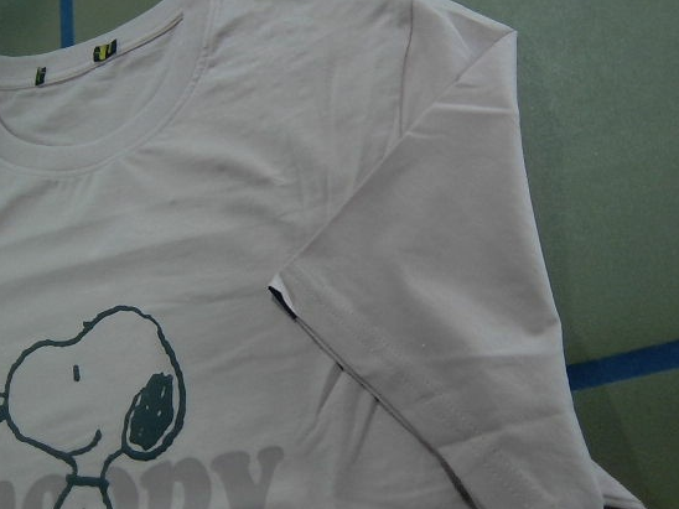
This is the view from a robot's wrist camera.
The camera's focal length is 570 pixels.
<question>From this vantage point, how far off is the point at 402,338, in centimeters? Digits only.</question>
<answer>25.0</answer>
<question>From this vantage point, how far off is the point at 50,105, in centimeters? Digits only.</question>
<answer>36.0</answer>
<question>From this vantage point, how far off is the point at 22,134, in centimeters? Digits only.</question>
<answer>36.1</answer>
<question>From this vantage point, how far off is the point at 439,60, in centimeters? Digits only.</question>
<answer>28.1</answer>
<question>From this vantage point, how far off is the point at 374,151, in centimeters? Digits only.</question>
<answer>28.0</answer>
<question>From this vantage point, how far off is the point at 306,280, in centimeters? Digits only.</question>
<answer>27.2</answer>
